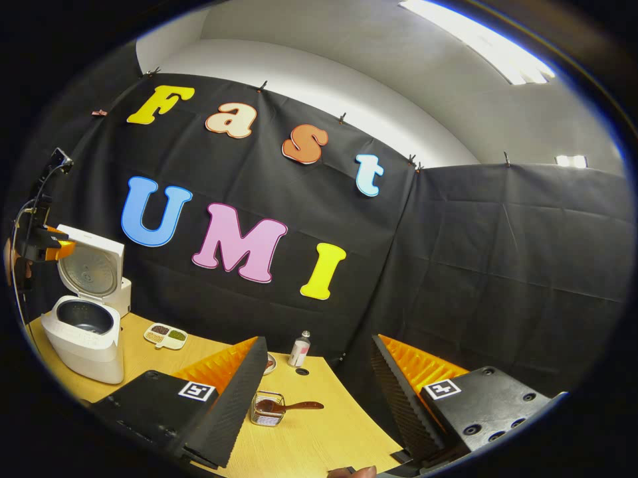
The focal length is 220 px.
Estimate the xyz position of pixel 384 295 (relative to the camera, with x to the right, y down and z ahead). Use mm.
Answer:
(364, 357, 1120)

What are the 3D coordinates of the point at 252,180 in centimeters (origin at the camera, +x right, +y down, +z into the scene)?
(-30.6, -30.4, 92.4)

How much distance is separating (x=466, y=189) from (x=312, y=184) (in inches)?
34.33

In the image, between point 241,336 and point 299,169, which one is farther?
point 299,169

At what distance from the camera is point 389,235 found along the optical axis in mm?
1260

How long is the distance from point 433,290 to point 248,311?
2.898 ft

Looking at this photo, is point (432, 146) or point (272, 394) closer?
point (272, 394)

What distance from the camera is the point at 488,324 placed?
1.973ft

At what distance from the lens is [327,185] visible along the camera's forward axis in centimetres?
109.3

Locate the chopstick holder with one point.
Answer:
(269, 421)

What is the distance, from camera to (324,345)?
1.048 metres

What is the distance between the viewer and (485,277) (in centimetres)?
71.7

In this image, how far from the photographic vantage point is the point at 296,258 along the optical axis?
999 millimetres

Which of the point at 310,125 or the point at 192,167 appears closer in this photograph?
the point at 192,167

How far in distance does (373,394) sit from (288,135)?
1596 millimetres

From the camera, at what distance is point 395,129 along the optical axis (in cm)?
146.8

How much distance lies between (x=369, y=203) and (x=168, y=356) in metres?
1.275

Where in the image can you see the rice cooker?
(85, 331)

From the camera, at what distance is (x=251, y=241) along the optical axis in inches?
35.94
